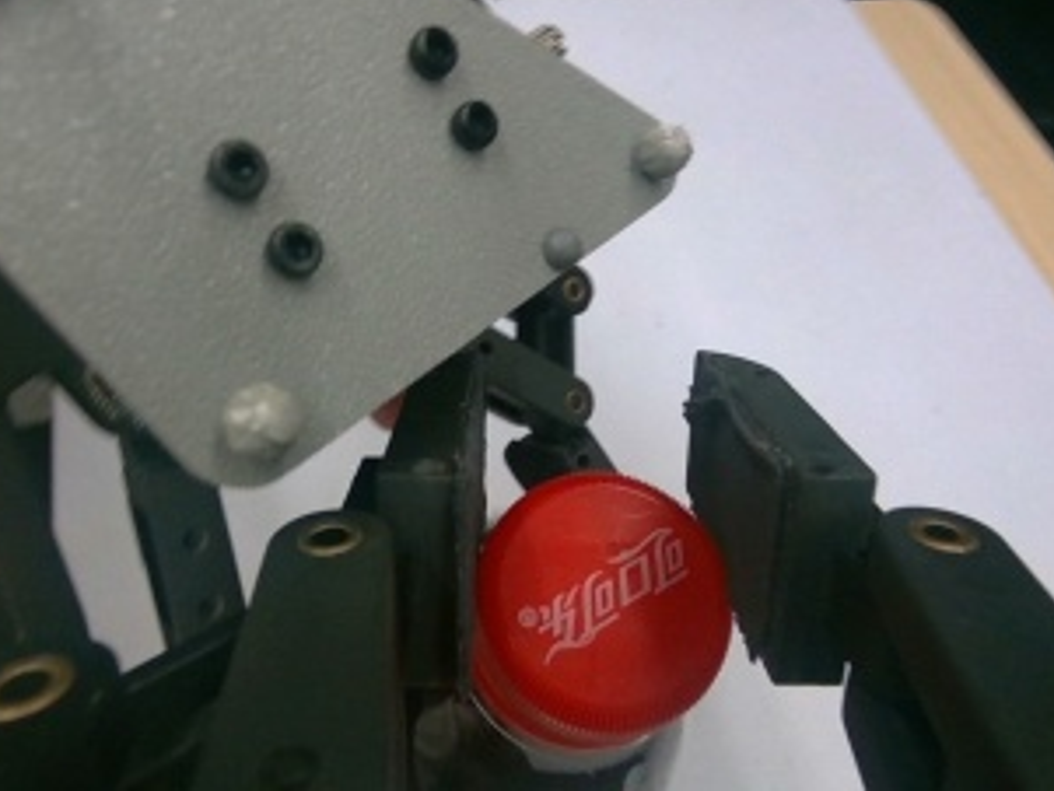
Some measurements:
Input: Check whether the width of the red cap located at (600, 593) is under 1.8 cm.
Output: No.
